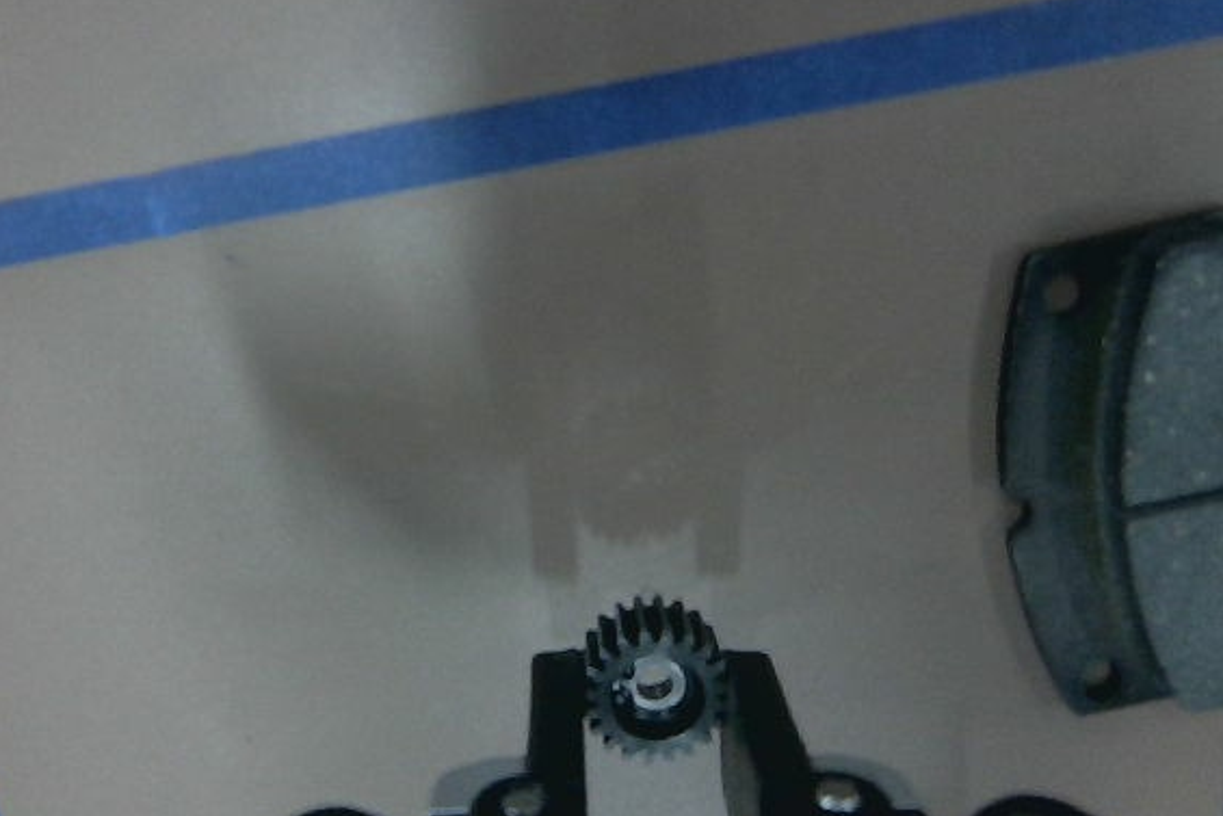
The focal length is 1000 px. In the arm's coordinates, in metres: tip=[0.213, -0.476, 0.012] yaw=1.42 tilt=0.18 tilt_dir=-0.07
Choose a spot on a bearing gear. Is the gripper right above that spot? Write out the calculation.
Bearing gear: at (654, 691)
Where the gripper would land: (650, 714)
Offset right in the picture ≈ 0.000 m
Offset up in the picture ≈ 0.010 m
Picture right, in the arm's axes = (cos(yaw), sin(yaw)) = (cos(1.42), sin(1.42)) = (0.150, 0.989)
Picture up, in the arm's axes = (-sin(yaw), cos(yaw)) = (-0.989, 0.150)
Move = offset right × picture right + offset up × picture up = 0.000 × (0.150, 0.989) + 0.010 × (-0.989, 0.150) = (-0.010, 0.002) m
Goal = tip + move = (0.213, -0.476) + (-0.010, 0.002) = (0.203, -0.474) m
Distance to move = √((-0.010)² + 0.002²) = 0.010 m
Lined up (within 0.02 m)? 0.010 < 0.02, so yes
